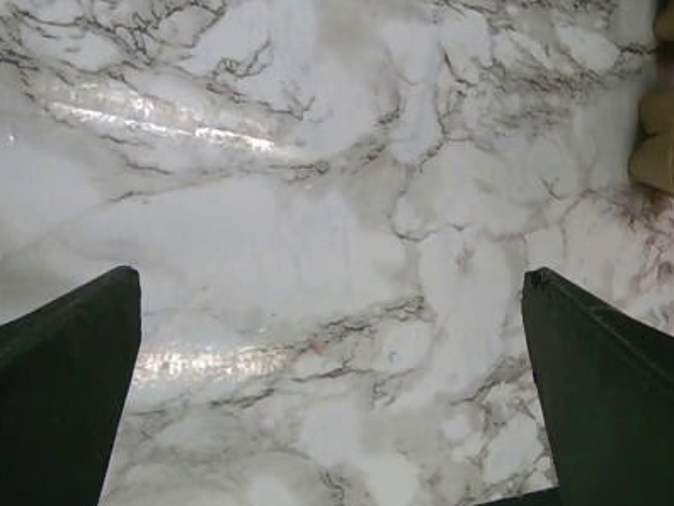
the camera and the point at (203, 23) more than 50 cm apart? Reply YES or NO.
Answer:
NO
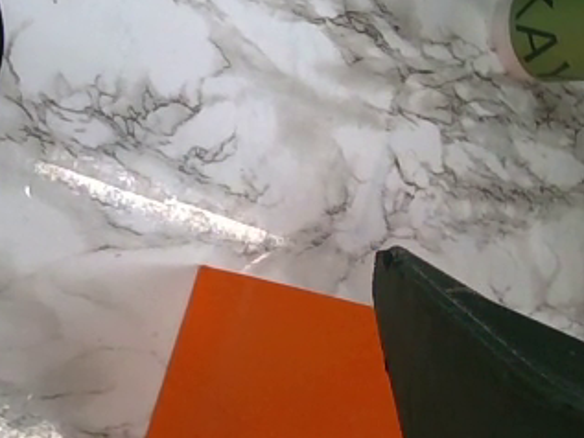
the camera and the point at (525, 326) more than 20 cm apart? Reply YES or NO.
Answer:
NO
